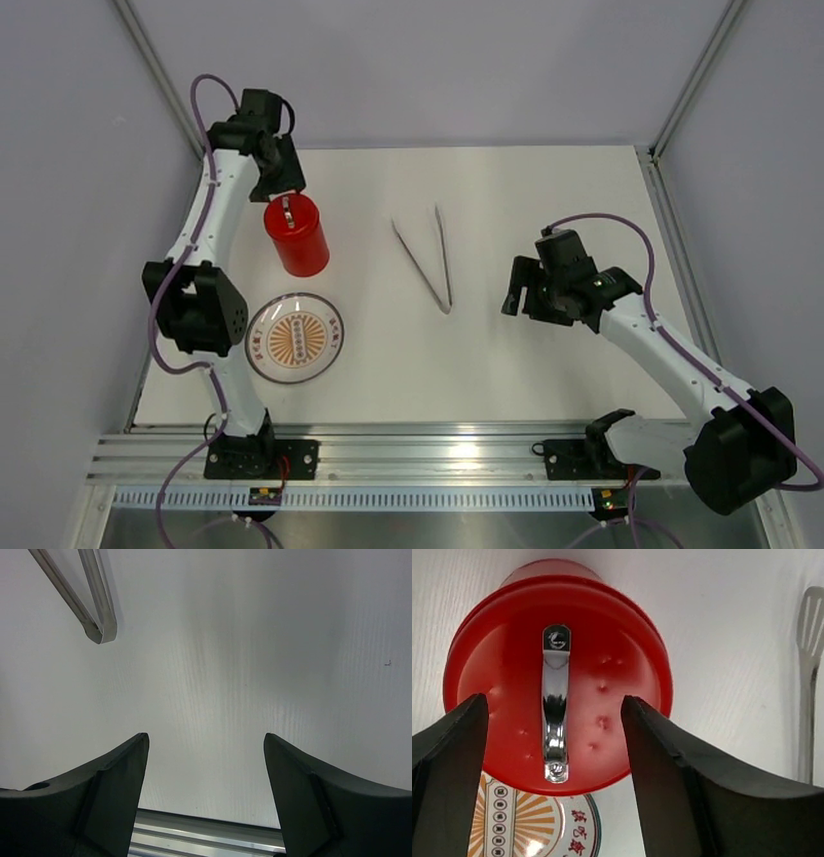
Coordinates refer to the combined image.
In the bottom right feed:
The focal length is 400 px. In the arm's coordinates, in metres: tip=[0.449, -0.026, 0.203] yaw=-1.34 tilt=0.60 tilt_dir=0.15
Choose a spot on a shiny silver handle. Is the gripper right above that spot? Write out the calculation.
Shiny silver handle: at (556, 703)
Where the gripper would land: (556, 687)
Gap right in the picture ~ 0.000 m
Gap up in the picture ~ -0.008 m
Picture right, in the arm's axes = (cos(yaw), sin(yaw)) = (cos(-1.34), sin(-1.34)) = (0.229, -0.973)
Picture up, in the arm's axes = (-sin(yaw), cos(yaw)) = (0.973, 0.229)
Move = gap right * picture right + gap up * picture up = 0.000 * (0.229, -0.973) + (-0.008) * (0.973, 0.229) = (-0.008, -0.002) m
New position = tip + move = (0.449, -0.026) + (-0.008, -0.002) = (0.441, -0.028) m
Length of the move = sqrt((-0.008)**2 + (-0.002)**2) = 0.008 m
Lined up (within 0.02 m)? 0.008 < 0.02, so yes
